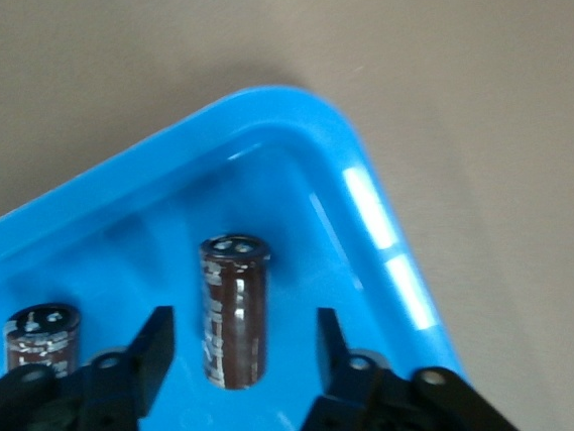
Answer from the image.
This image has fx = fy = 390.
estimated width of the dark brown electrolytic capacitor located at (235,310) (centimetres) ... 2.6
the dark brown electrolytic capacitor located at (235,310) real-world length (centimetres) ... 7.0
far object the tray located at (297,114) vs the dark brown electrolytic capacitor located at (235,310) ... dark brown electrolytic capacitor
